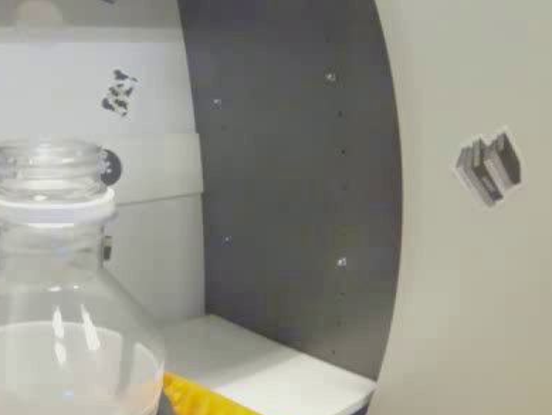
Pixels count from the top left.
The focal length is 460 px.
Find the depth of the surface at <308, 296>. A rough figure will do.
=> 429 millimetres.
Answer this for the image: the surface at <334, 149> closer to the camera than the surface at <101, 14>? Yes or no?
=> Yes.
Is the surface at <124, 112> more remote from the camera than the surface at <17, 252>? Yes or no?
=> Yes.
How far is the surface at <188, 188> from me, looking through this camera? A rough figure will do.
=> 526 millimetres.
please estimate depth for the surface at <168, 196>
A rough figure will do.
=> 510 millimetres.
